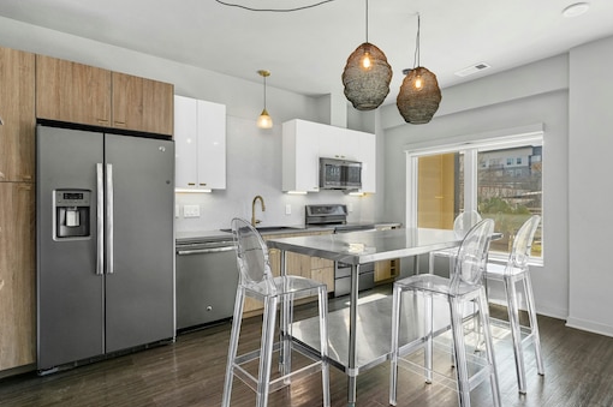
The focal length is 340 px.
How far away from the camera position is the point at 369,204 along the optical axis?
5.52 metres

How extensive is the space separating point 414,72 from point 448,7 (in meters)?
0.63

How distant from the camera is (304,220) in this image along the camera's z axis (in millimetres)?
4834

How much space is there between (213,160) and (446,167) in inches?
123

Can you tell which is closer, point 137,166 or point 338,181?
point 137,166

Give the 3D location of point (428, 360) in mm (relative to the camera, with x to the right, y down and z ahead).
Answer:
(858, 1103, 2358)

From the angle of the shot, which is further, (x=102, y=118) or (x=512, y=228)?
(x=512, y=228)

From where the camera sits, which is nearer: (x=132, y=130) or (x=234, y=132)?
(x=132, y=130)

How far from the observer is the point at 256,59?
3.70 meters

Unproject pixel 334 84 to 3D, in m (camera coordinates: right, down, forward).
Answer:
(0.38, -1.55, 4.47)

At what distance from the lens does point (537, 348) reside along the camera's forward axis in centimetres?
233

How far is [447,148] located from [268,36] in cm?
276

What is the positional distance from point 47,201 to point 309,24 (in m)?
2.44

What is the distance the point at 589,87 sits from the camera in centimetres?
318

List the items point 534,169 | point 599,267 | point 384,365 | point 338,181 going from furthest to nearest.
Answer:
point 338,181, point 534,169, point 599,267, point 384,365

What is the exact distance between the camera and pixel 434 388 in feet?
7.43

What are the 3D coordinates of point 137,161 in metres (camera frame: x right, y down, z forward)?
(-1.38, -0.34, 2.88)

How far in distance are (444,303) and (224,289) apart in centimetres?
208

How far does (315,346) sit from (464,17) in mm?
2774

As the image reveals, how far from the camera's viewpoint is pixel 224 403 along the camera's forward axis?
79.4 inches

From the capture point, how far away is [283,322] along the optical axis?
228 cm

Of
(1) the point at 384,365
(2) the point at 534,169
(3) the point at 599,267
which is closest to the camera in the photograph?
(1) the point at 384,365

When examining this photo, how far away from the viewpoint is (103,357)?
9.02 ft
